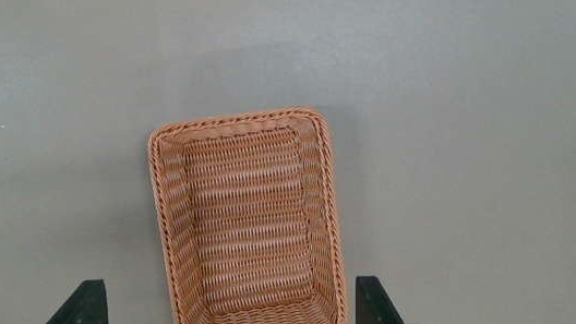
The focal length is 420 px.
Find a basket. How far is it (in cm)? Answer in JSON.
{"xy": [243, 190], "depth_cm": 62.2}
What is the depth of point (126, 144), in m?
0.62
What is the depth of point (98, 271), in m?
0.64
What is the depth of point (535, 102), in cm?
60.8
